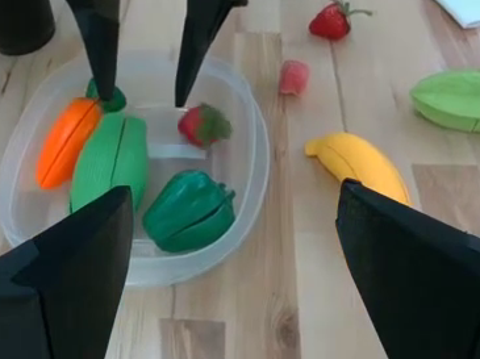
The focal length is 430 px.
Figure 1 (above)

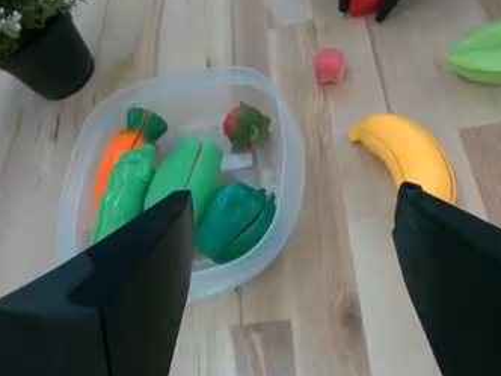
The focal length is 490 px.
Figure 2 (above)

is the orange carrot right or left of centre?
Left.
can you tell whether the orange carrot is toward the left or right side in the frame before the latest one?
Left.
